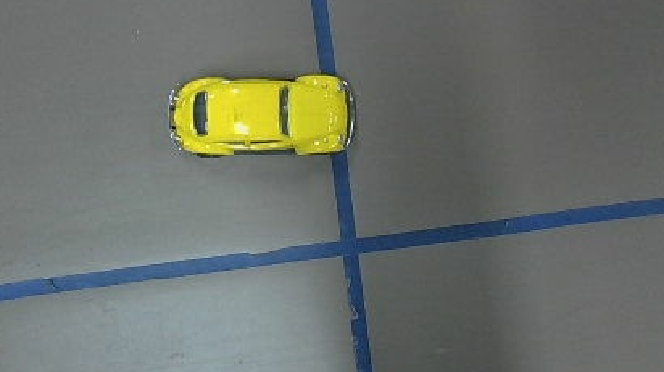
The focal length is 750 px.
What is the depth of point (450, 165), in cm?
47.5
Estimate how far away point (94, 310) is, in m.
0.480
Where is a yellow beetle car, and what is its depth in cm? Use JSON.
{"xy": [219, 116], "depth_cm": 44.9}
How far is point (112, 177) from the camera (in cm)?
47.6
